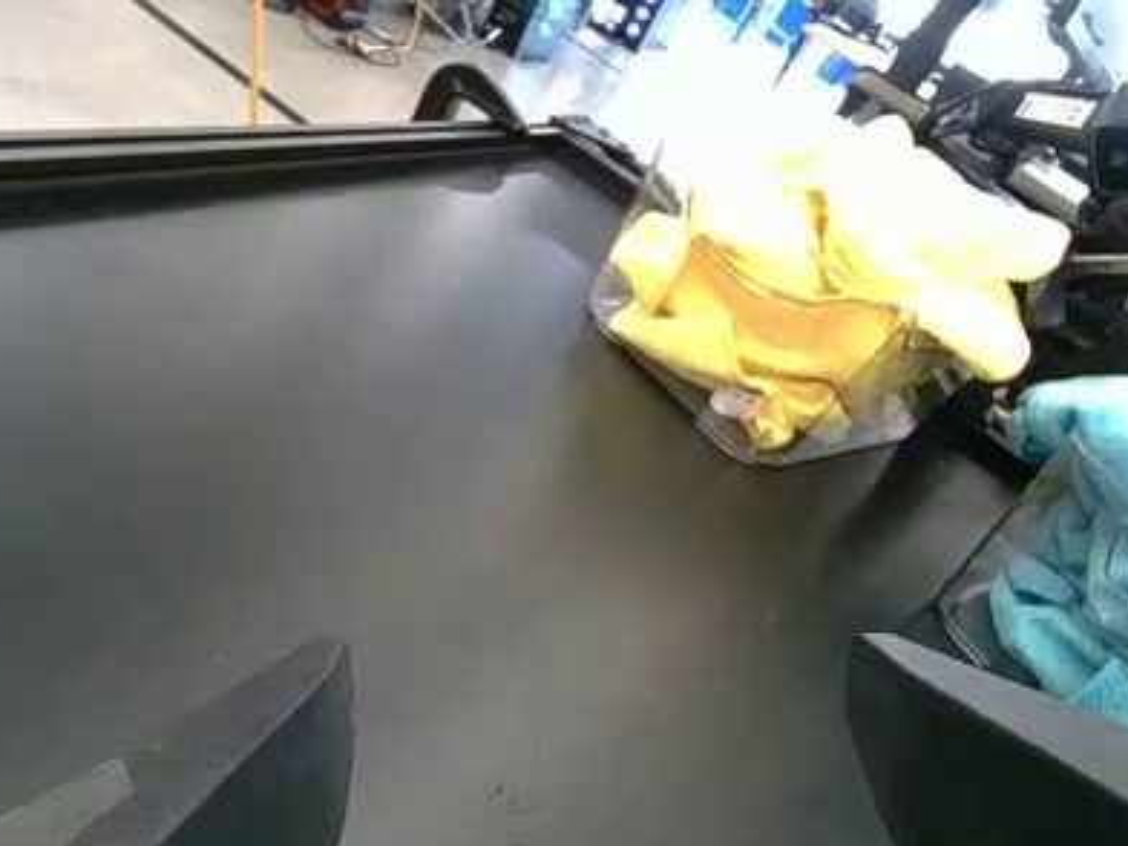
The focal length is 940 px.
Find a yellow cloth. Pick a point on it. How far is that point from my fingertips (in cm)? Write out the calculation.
Where the fingertips would meet: at (600, 690), depth ≈ 11.0 cm
Yellow cloth: at (835, 246), depth ≈ 43.8 cm
Ahead = object depth − fingertip depth = 43.8 − 11.0 = 32.8 cm
Right of the fingertips ≈ 14.2 cm
Down from the fingertips ≈ -15.2 cm
Distance = √(ahead² + right² + down²) = √(32.8² + 14.2² + (-15.2)²) = 38.8 cm
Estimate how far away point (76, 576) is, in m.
0.25
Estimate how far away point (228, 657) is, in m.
0.26
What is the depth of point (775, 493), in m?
0.49
